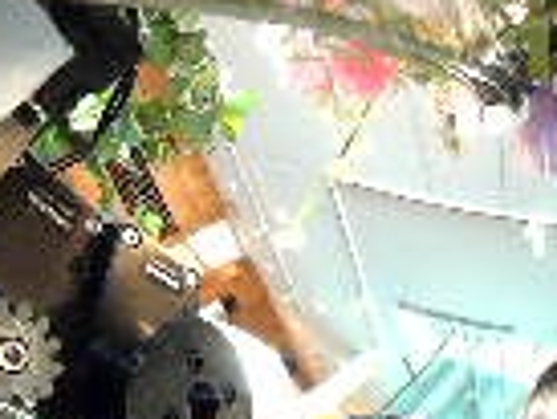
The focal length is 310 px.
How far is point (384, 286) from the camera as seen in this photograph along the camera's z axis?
378.6cm

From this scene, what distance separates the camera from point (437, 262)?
284.9 centimetres

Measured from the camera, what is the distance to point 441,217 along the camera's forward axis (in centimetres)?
249.5

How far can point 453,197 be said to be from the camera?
2.246 metres

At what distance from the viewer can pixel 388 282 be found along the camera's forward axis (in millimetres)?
3668
